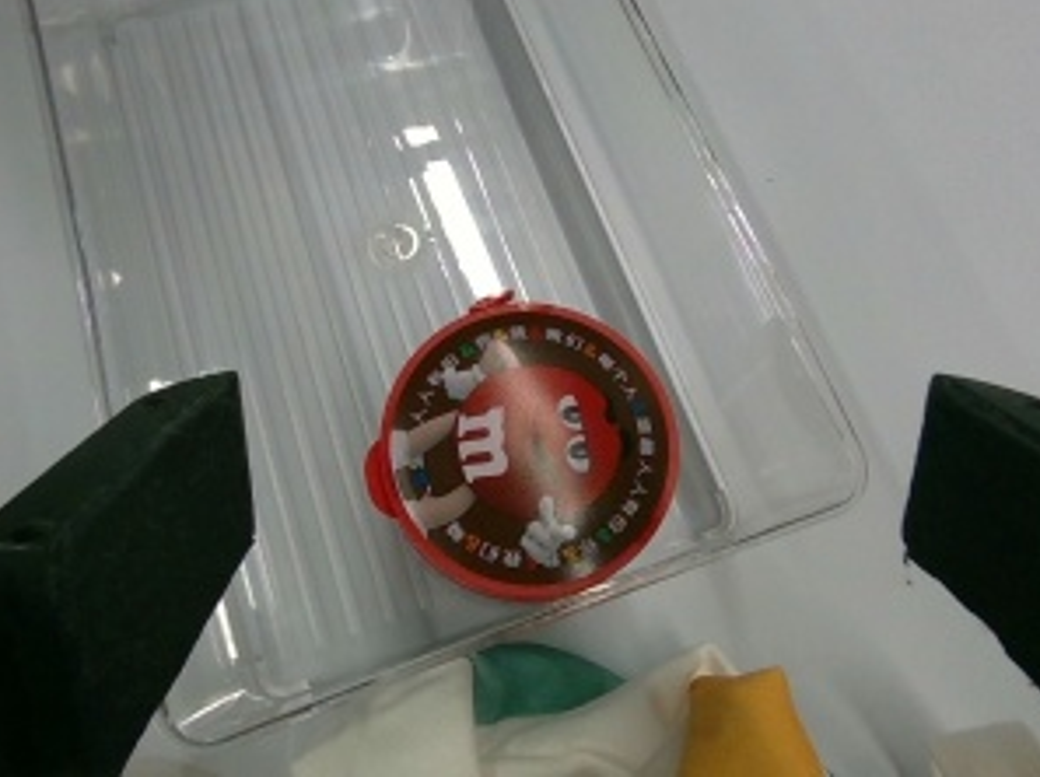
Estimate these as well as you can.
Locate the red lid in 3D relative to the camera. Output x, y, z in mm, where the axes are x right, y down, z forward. (3, 21, 158)
